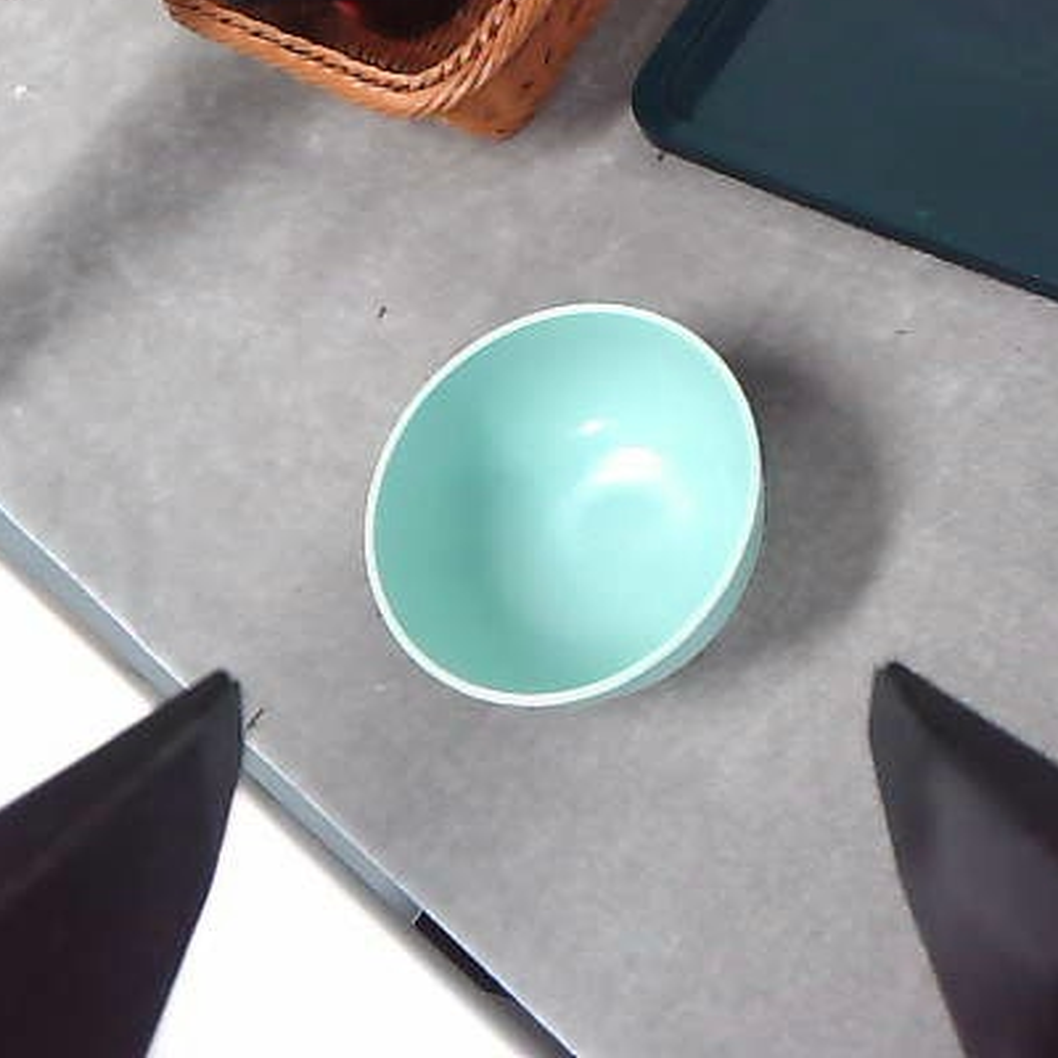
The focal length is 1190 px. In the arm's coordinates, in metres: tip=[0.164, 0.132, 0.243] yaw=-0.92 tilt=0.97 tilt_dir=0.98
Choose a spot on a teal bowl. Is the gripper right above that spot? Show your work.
Teal bowl: pixel (567, 490)
Spot straight below the gripper: (932, 947)
Offset right in the image: about -0.089 m
Offset up in the image: about 0.136 m
Image right, in the arm's axes = (cos(yaw), sin(yaw)) = (cos(-0.92), sin(-0.92)) = (0.606, -0.796)
Image up, in the arm's axes = (-sin(yaw), cos(yaw)) = (0.796, 0.606)
Move = offset right * image right + offset up * image up = -0.089 * (0.606, -0.796) + 0.136 * (0.796, 0.606) = (0.054, 0.153) m
Goal = tip + move = (0.164, 0.132) + (0.054, 0.153) = (0.218, 0.285) m
Length of the move = sqrt(0.054^2 + 0.153^2) = 0.162 m
Lined up (within 0.02 m)? 0.162 >= 0.02, so no
